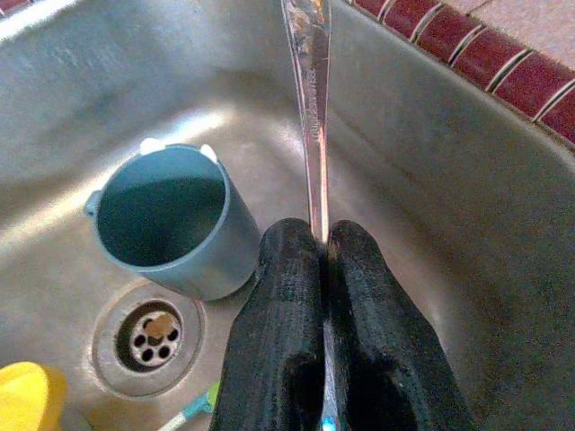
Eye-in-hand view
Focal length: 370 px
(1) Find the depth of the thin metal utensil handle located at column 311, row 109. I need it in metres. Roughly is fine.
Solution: 0.10 metres
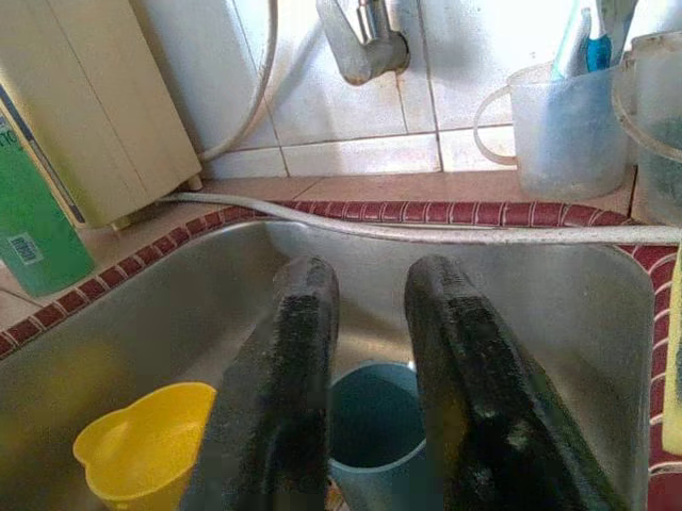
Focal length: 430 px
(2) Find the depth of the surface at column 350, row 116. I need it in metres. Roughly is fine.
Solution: 0.41 metres
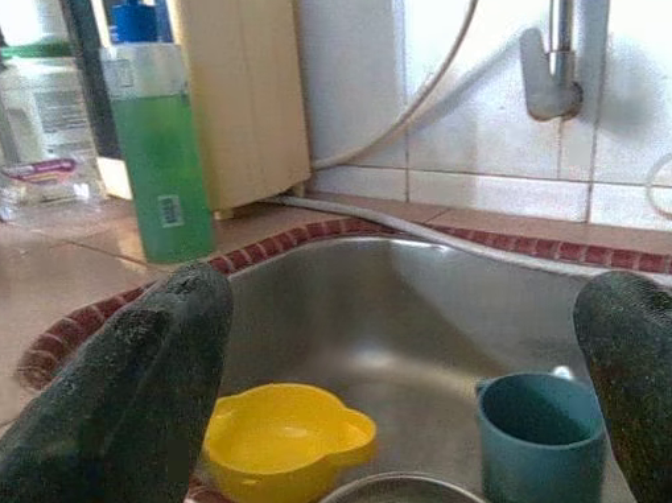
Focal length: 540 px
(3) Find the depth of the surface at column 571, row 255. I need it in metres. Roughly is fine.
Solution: 0.41 metres
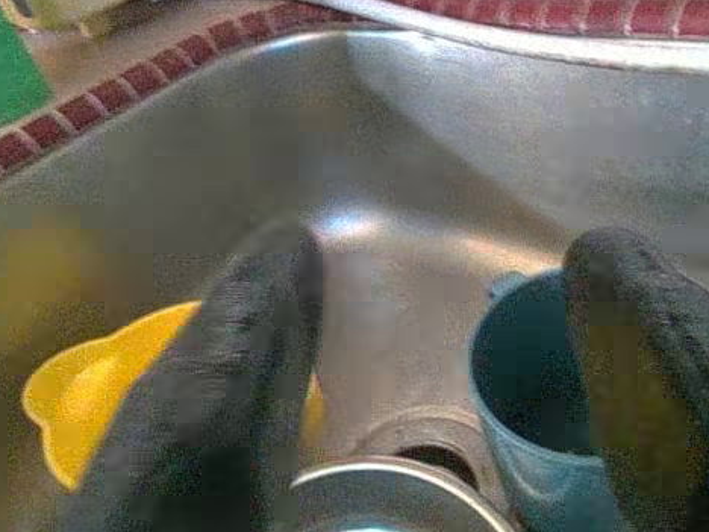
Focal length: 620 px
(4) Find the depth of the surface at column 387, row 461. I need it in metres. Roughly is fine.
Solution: 0.26 metres
